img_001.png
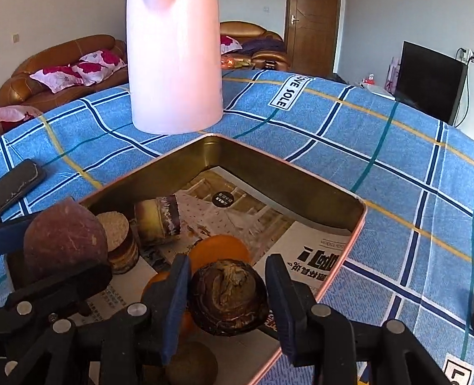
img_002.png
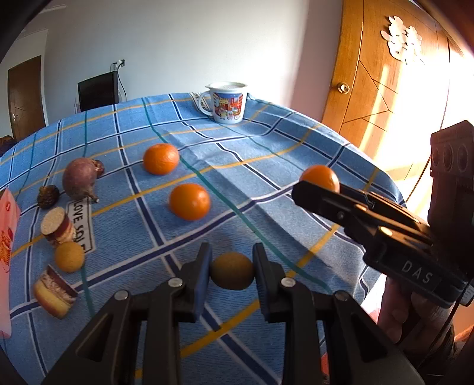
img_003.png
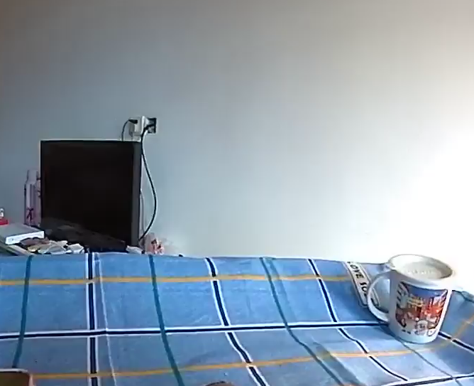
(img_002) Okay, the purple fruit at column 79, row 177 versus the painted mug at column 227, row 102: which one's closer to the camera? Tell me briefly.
The purple fruit is nearer the lens.

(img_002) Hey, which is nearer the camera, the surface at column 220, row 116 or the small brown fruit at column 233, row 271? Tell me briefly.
Going with the small brown fruit at column 233, row 271.

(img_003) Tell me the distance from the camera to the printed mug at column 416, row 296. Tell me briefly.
Maybe 51.2 centimetres.

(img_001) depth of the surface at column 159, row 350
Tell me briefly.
It's roughly 6.2 centimetres from the lens.

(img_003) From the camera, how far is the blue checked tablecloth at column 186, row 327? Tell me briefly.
Roughly 46.9 centimetres.

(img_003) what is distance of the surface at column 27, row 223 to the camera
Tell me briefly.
Maybe 239.8 centimetres.

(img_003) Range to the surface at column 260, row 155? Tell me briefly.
Maybe 157.0 centimetres.

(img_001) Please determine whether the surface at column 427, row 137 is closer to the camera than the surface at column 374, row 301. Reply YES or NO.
NO

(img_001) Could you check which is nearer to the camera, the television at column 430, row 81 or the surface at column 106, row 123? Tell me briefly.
I'd say the surface at column 106, row 123.

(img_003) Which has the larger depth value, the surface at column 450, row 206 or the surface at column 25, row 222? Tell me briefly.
The surface at column 25, row 222, I'd say.

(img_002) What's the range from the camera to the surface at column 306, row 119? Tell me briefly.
About 35.8 centimetres from the camera.

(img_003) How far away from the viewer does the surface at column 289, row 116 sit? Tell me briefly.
Maybe 150.0 centimetres.

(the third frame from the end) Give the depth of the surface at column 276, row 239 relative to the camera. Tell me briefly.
It's about 19.0 centimetres away.

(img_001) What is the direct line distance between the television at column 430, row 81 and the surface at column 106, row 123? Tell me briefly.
Roughly 178.4 centimetres.

